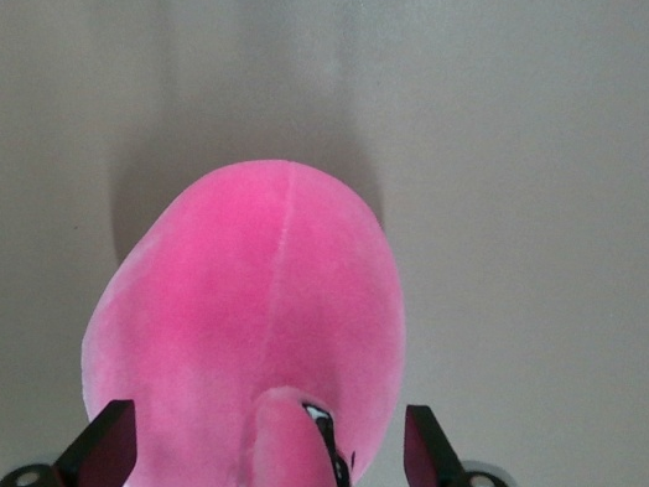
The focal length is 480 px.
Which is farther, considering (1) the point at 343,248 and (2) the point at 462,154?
(2) the point at 462,154

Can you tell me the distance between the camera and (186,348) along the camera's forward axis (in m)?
0.153

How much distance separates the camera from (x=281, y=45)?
242 millimetres

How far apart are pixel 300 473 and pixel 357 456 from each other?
0.052 meters

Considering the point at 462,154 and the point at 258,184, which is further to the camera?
the point at 462,154

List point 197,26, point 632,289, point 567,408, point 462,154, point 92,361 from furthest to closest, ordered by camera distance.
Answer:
point 567,408 → point 632,289 → point 462,154 → point 197,26 → point 92,361

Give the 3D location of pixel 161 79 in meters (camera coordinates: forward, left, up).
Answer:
(0.246, 0.085, 0.085)

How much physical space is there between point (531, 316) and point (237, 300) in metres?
0.204

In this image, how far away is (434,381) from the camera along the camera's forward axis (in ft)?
0.996

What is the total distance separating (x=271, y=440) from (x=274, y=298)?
0.151 ft

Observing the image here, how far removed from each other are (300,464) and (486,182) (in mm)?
192

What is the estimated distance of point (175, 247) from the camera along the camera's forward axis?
6.62 inches

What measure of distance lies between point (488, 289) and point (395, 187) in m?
0.083

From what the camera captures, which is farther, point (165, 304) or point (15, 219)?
point (15, 219)

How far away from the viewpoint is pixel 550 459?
0.323 m

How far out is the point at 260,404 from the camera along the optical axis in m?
0.139

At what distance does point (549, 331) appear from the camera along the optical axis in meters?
0.293

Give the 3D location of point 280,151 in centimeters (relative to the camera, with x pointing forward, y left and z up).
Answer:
(25.8, 2.4, 4.9)

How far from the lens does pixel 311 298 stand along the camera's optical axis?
0.161 meters

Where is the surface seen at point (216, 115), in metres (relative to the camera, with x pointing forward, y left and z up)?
(0.252, 0.057, 0.067)

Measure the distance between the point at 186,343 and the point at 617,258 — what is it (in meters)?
0.247

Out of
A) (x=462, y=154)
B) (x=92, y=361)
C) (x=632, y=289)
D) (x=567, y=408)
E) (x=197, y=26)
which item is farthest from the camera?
(x=567, y=408)

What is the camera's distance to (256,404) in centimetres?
14.1
